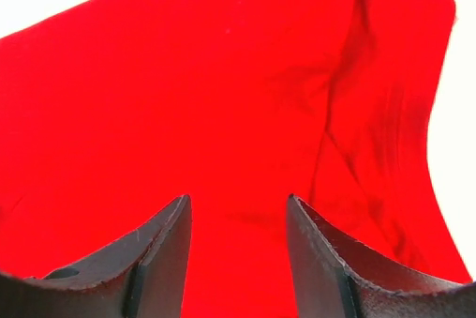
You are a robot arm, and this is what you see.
Input: The red cloth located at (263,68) within 3 cm of the fingers' ends?
Output: no
